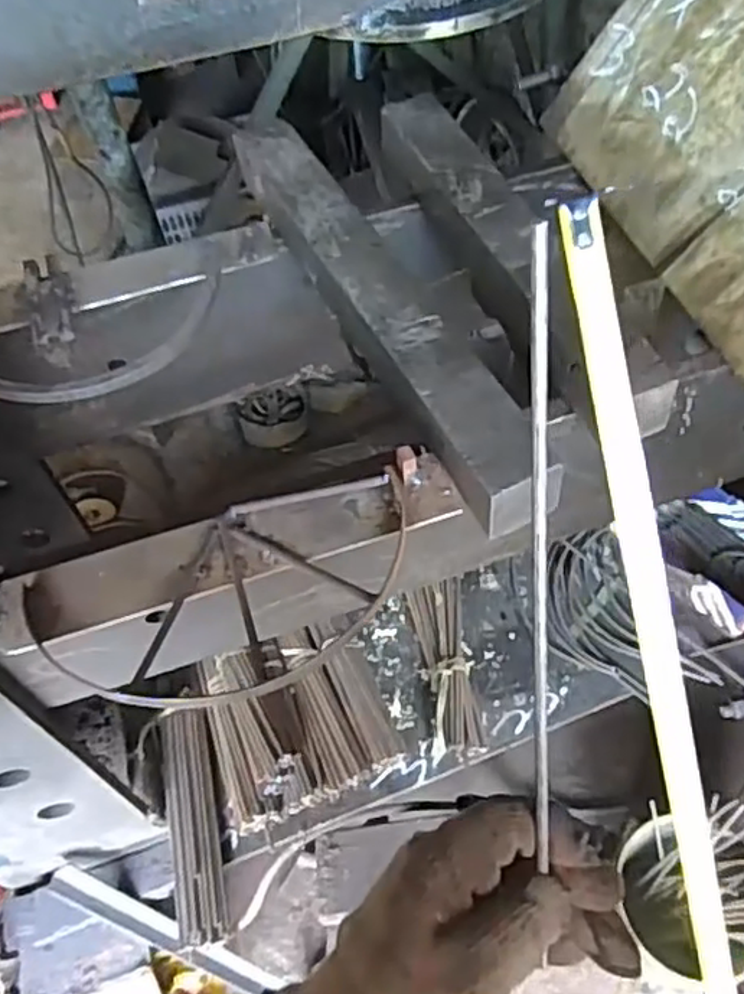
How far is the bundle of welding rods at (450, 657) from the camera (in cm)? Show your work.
Opposite edges: (431, 584), (459, 755)
Physical span ≈ 21.8 cm
Span in the image = sqrt((459 - 431)^2 + (755 - 584)^2) = 173 px
Focal length ≈ 830 px
Distance = focal length * physical span / span in the image = 830 * 21.8 / 173 = 104.6 cm
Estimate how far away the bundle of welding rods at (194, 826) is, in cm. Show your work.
Opposite edges: (182, 710), (206, 943)
Physical span ≈ 26.4 cm
Span in the image = sqrt((206 - 182)^2 + (943 - 710)^2) = 234 px
Distance = focal length * physical span / span in the image = 830 * 26.4 / 234 = 93.6 cm
